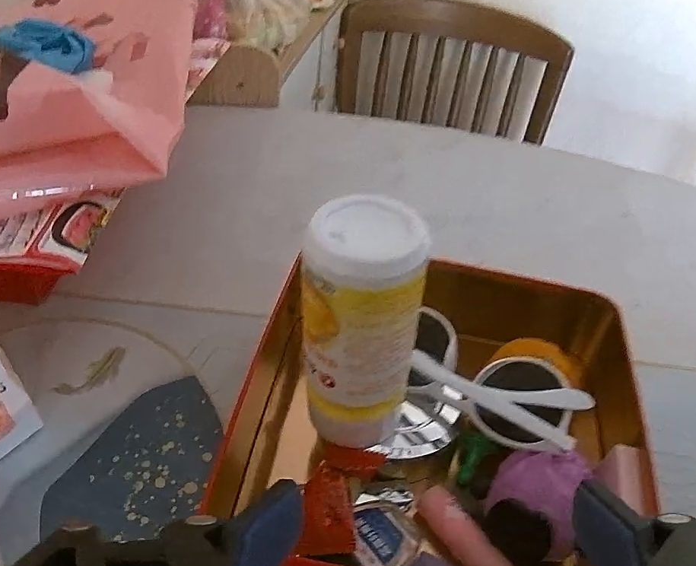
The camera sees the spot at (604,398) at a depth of 283 mm.
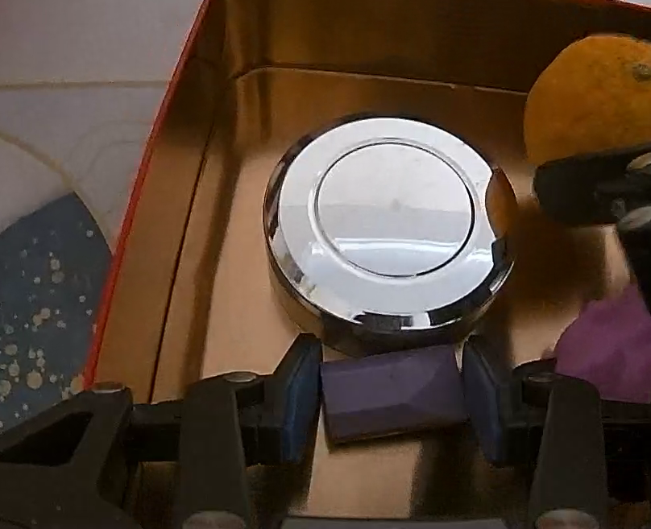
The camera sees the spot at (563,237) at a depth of 200 mm.
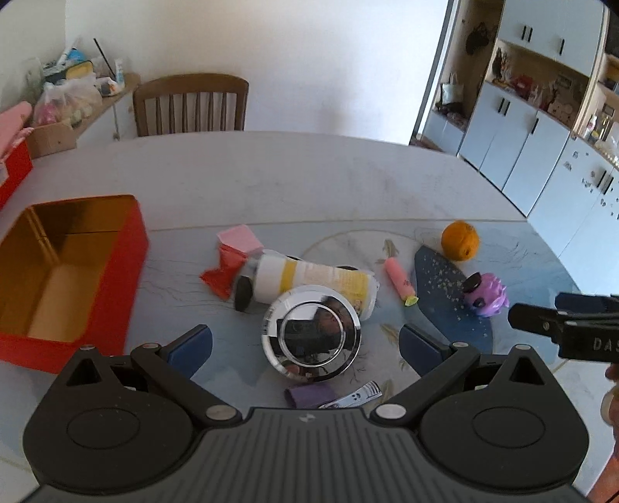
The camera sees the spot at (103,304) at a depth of 183 mm.
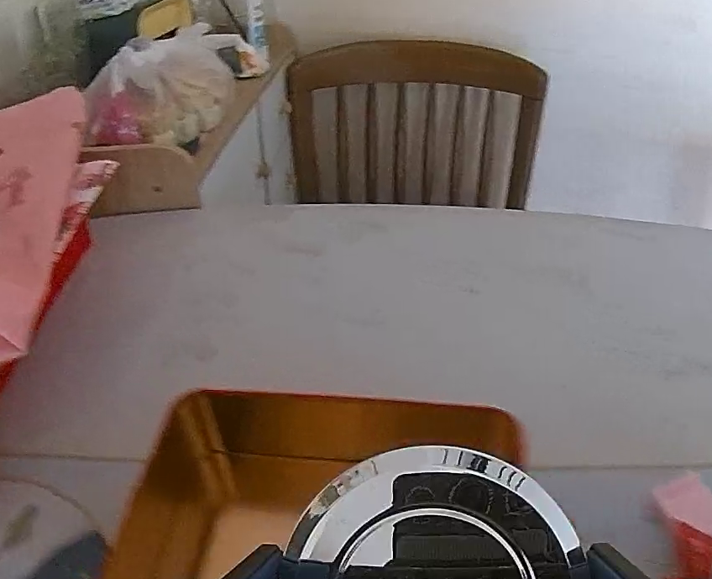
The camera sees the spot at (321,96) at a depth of 1103 mm.
